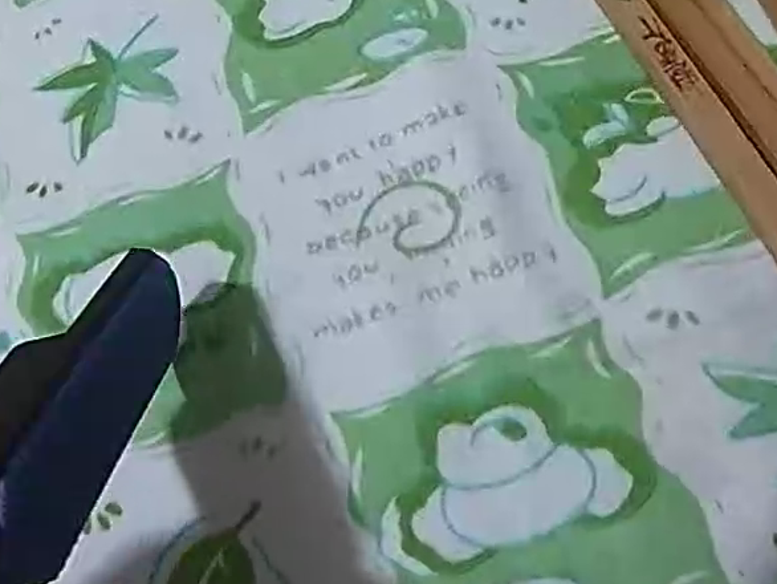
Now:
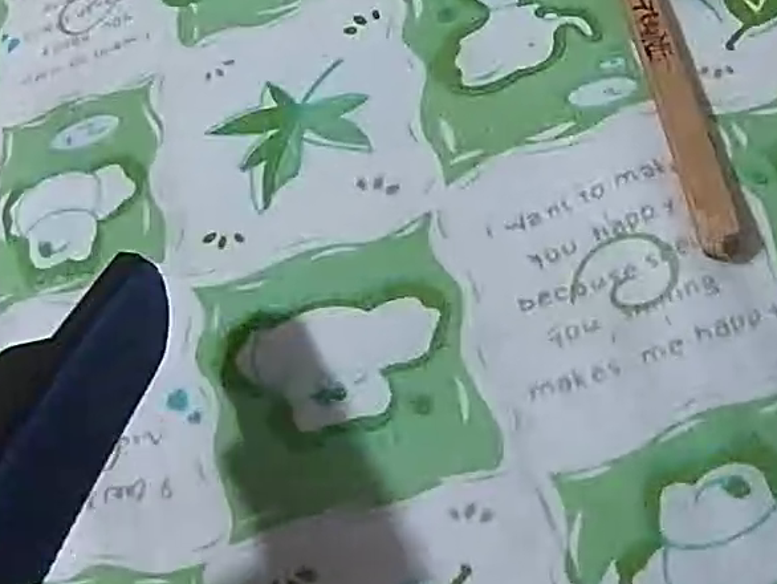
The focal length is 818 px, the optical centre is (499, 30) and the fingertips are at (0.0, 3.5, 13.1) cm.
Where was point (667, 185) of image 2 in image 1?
[450, 134]
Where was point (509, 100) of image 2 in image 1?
[308, 52]
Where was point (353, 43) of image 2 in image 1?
[168, 0]
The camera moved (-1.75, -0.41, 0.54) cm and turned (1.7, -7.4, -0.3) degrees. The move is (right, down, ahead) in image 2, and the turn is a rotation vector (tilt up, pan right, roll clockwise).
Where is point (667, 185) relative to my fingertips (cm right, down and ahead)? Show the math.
In image 1: (450, 134)
Lens distortion: small
Without the rotation = (450, 134) rotated by (-1.7, 7.4, 0.3) degrees = (555, 159)
Shift in x = 555 − 667 = -112 px
Pixels from centre = 555 − 499 = 56 px
Depth = (focal length × move right − pixels from centre × move ahead) ÷ shift = (818 × (-1.75) − 56 × 0.54) ÷ (-112) = (-1431.5 − 30.24) ÷ (-112) = -1461.74 ÷ (-112) = 13.1 cm
Right of the camera = (x − centre x) × depth ÷ focal length = (667 − 499) × 13.1 ÷ 818 = 2.7 cm
Down from the camera = (y − centre y) × depth ÷ focal length = (185 − 30) × 13.1 ÷ 818 = 2.5 cm
Offset = (right, down, depth) − fingertips = (2.7, 2.5, 13.1) − (0.0, 3.5, 13.1) = (2.7, -1.0, 0.0) cm
Between the fingers? maybe
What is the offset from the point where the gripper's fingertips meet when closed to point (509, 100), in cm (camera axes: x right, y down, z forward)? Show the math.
In image 1: (308, 52)
Lens distortion: small
Without the rotation = (308, 52) rotated by (-1.7, 7.4, 0.3) degrees = (416, 75)
Shift in x = 416 − 509 = -93 px
Pixels from centre = 416 − 499 = -83 px
Depth = (focal length × move right − pixels from centre × move ahead) ÷ shift = (818 × (-1.75) − (-83) × 0.54) ÷ (-93) = (-1431.5 − (-44.82)) ÷ (-93) = -1386.68 ÷ (-93) = 14.9 cm
Right of the camera = (x − centre x) × depth ÷ focal length = (509 − 499) × 14.9 ÷ 818 = 0.2 cm
Down from the camera = (y − centre y) × depth ÷ focal length = (100 − 30) × 14.9 ÷ 818 = 1.3 cm
Offset = (right, down, depth) − fingertips = (0.2, 1.3, 14.9) − (0.0, 3.5, 13.1) = (0.2, -2.2, 1.8) cm
Between the fingers? no
